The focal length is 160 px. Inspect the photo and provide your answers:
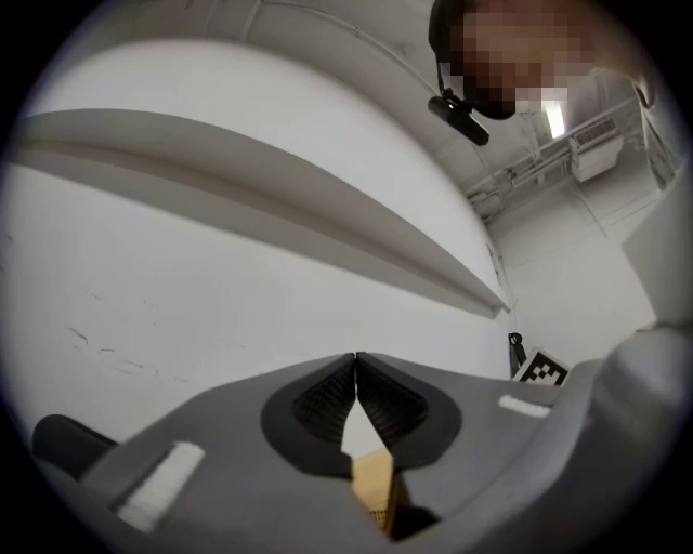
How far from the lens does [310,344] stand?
14.73 inches

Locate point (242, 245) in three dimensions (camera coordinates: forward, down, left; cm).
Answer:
(35.4, -7.4, 26.4)

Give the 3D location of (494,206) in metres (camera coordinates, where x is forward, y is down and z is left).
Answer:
(2.040, -1.144, -2.389)

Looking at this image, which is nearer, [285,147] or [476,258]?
[285,147]

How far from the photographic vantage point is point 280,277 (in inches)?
15.30

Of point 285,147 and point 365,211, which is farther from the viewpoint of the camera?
point 365,211

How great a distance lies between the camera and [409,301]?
0.653 meters

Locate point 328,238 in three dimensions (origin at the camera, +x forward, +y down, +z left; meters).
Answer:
(0.515, -0.118, 0.067)

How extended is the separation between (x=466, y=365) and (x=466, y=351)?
0.089 metres

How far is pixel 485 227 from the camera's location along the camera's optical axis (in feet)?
7.055

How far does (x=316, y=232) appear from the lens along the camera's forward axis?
1.625 feet

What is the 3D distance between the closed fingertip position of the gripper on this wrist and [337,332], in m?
0.335

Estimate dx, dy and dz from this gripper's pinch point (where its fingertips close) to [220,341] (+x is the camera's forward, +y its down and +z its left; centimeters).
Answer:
(15.7, 8.2, 27.0)

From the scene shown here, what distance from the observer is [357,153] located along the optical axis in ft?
1.593

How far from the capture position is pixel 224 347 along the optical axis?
0.268m

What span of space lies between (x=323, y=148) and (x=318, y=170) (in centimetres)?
10.2

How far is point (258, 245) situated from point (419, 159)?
4.147 feet

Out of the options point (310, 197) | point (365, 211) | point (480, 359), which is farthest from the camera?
point (480, 359)

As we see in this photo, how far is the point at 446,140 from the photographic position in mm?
1325

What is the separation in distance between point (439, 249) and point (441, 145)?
1.695 metres

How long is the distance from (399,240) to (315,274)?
13.62 inches

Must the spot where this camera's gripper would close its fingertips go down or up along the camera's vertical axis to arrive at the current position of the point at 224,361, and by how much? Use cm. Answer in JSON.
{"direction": "down", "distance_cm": 12.2}

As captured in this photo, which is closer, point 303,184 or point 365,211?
point 303,184

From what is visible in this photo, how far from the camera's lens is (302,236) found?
0.461m

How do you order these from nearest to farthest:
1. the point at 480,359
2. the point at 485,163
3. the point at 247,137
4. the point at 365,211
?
the point at 247,137 < the point at 365,211 < the point at 480,359 < the point at 485,163

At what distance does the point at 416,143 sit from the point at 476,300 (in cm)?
158.3

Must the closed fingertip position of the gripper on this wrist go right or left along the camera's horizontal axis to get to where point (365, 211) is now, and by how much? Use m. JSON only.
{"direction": "right", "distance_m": 0.040}
